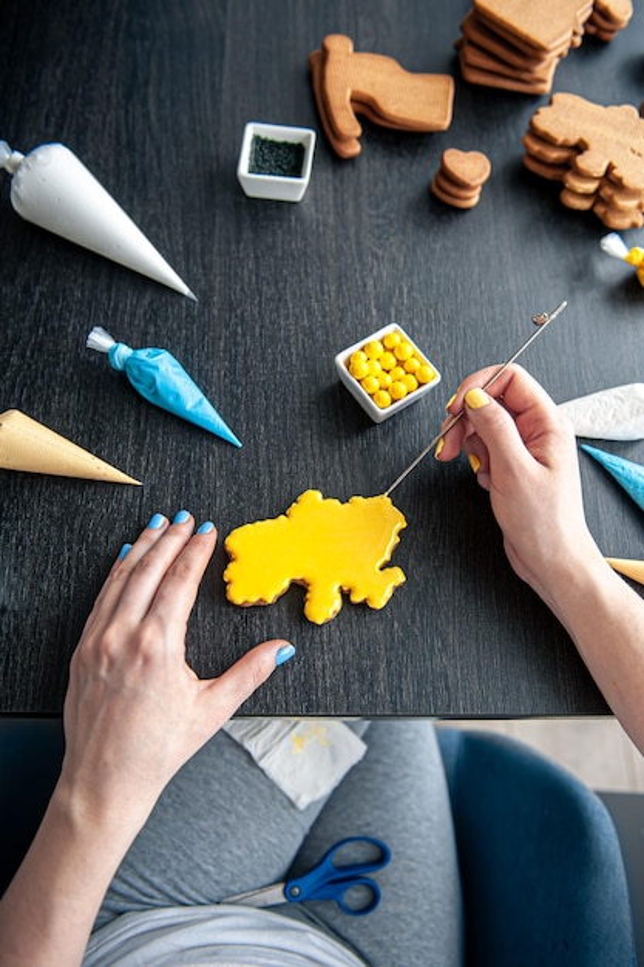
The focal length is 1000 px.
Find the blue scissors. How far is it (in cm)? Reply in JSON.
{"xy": [326, 882], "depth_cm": 86.4}
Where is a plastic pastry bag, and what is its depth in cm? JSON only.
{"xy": [162, 382], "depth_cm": 83.8}
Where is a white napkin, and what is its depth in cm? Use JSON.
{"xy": [300, 753], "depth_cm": 90.3}
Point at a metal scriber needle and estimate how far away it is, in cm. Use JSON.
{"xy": [541, 326], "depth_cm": 81.6}
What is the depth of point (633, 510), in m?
0.858
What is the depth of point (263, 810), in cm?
87.8
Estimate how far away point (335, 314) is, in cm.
91.0
